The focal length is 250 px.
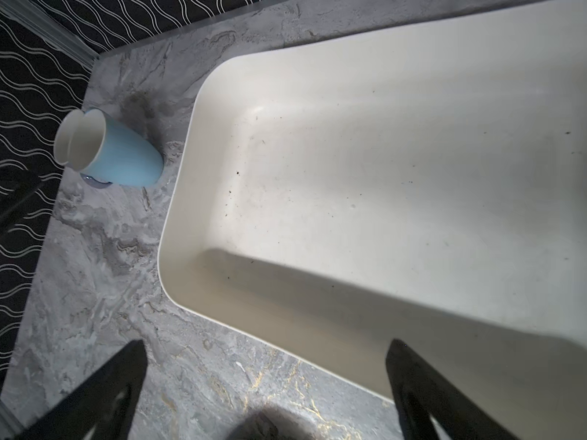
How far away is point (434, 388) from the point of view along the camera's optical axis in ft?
0.252

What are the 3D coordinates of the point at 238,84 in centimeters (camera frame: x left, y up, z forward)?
(6.9, 15.5, 29.2)

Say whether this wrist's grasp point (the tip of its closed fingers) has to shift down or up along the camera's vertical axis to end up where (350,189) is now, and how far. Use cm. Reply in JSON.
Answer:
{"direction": "up", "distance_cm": 7.9}

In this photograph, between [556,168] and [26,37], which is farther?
[26,37]

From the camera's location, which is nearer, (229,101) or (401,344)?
(401,344)

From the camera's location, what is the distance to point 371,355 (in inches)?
9.09

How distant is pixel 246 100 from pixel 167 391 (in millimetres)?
373

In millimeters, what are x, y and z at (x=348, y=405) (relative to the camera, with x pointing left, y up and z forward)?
(-50, -163, 242)

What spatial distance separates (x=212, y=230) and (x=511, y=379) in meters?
0.309

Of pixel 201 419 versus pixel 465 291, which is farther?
pixel 201 419

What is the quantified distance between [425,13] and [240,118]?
23.8cm

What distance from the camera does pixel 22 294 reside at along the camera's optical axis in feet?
1.622

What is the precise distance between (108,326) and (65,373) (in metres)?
0.124

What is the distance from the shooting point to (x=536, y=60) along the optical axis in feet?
0.690

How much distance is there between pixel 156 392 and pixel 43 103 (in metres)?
0.633

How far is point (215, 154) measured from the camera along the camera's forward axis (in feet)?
1.022

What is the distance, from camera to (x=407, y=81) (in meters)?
0.254

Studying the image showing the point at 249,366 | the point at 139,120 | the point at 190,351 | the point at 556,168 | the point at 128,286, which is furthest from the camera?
the point at 139,120

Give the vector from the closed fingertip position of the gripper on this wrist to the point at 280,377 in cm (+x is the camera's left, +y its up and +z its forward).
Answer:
(0.4, -10.9, 17.1)

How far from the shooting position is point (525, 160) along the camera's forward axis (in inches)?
8.94

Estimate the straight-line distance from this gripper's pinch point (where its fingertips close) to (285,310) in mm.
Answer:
179

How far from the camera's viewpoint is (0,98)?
43.2 centimetres

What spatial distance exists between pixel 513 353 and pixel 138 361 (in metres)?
0.258

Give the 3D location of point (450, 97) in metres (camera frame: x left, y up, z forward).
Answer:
(-0.149, 0.111, 0.252)

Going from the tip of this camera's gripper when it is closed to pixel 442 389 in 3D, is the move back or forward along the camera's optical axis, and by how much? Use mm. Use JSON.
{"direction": "back", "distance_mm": 20}

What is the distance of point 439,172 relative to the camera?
246 mm

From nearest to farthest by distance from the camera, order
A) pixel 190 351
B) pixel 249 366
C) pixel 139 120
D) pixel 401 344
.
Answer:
pixel 401 344 < pixel 249 366 < pixel 190 351 < pixel 139 120
